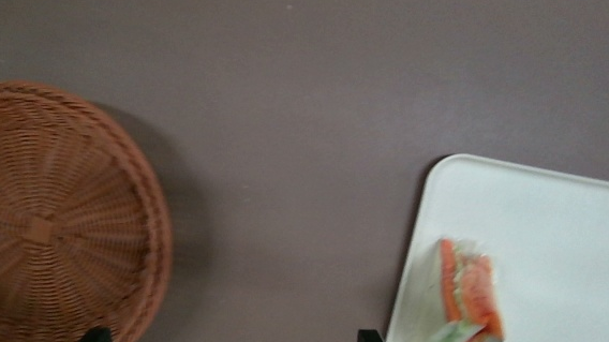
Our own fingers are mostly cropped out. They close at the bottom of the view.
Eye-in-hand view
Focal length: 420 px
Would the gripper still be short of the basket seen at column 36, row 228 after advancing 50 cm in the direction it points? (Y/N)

N

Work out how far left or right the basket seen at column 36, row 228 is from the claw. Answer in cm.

left by 23.0

